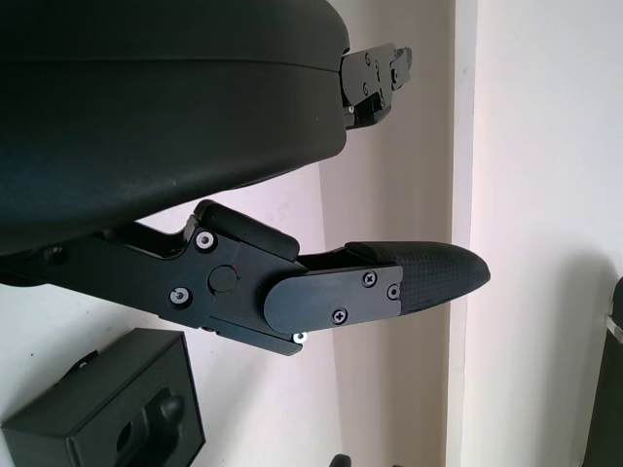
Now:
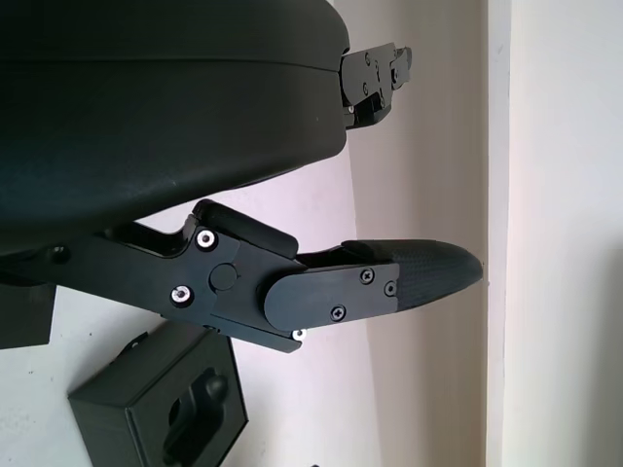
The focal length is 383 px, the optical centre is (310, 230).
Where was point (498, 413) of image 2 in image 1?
[459, 423]
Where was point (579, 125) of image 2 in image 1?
[538, 144]
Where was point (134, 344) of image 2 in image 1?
[82, 364]
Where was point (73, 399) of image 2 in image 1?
[7, 429]
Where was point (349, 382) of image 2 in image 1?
[314, 394]
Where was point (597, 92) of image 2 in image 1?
[553, 115]
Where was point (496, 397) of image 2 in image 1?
[458, 407]
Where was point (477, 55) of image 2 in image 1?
[444, 73]
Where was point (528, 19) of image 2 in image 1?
[492, 42]
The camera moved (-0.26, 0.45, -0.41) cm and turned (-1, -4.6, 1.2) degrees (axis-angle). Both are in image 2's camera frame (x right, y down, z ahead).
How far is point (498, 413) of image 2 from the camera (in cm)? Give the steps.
Match in image 1: (459, 423)
Lens distortion: small
Corrected for the turn = (459, 423) rotated by (1, 4.6, -1.2) degrees = (498, 418)
Parallax in y = 418 − 413 = 5 px, too small to triangulate
Estimated depth ≈ 56.6 cm
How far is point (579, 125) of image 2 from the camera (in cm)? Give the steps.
Match in image 1: (538, 144)
Lens distortion: small
Corrected for the turn = (538, 144) rotated by (1, 4.6, -1.2) degrees = (581, 127)
Parallax in x = 581 − 579 = 2 px, too small to triangulate
Estimated depth ≈ 45.5 cm
